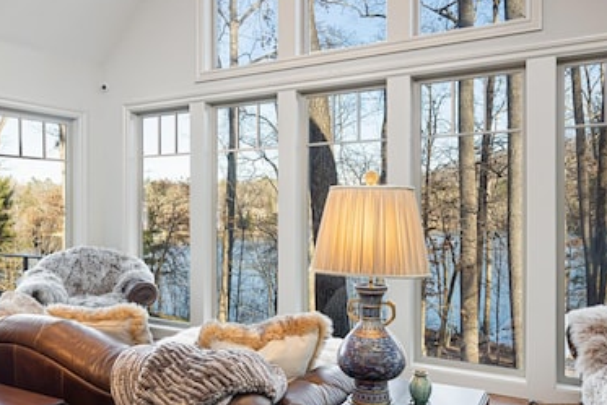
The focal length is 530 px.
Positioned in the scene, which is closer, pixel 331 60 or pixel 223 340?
pixel 223 340

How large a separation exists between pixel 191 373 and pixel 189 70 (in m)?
4.17

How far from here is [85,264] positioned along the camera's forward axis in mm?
4824

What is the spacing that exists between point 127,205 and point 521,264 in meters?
3.85

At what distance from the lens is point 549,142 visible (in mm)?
3719

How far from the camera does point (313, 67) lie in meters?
4.57

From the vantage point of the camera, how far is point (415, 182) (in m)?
4.20

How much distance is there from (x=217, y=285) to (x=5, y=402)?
3402 millimetres

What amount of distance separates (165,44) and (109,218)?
191 cm

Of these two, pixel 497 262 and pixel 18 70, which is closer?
pixel 497 262

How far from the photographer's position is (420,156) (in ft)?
14.0

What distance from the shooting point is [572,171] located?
3.75 m

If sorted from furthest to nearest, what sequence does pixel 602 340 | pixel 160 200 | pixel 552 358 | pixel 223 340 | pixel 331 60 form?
pixel 160 200, pixel 331 60, pixel 552 358, pixel 602 340, pixel 223 340

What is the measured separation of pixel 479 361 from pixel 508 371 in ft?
0.71

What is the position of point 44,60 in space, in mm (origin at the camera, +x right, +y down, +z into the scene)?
(-2543, -1386, 5219)

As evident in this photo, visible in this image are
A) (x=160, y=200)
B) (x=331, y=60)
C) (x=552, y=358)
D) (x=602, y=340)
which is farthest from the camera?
(x=160, y=200)

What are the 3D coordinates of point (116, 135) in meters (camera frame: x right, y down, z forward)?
(-1.98, -0.70, 5.60)

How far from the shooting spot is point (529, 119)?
3783 millimetres

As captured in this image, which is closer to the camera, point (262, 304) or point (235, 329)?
point (235, 329)

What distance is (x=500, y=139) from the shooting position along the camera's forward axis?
13.1 ft

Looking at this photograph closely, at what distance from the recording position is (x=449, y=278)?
13.5 ft

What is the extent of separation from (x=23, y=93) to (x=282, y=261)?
2.93 metres

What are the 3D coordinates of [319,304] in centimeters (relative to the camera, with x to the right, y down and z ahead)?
(14, 90, 462)
